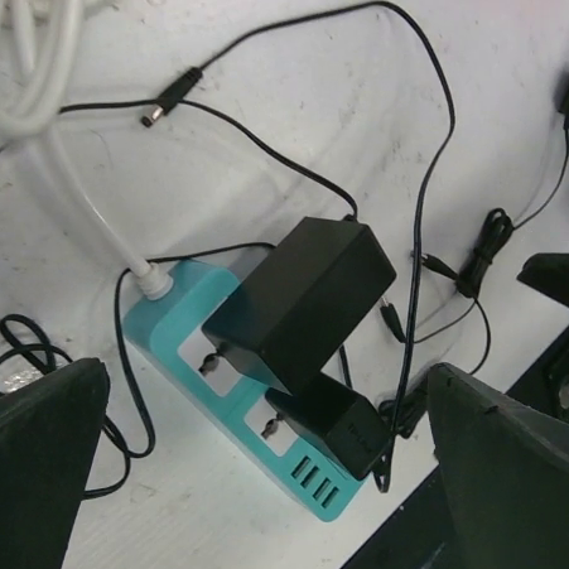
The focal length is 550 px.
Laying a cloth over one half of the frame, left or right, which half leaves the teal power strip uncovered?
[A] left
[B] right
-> B
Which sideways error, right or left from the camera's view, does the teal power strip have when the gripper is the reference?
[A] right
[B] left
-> B
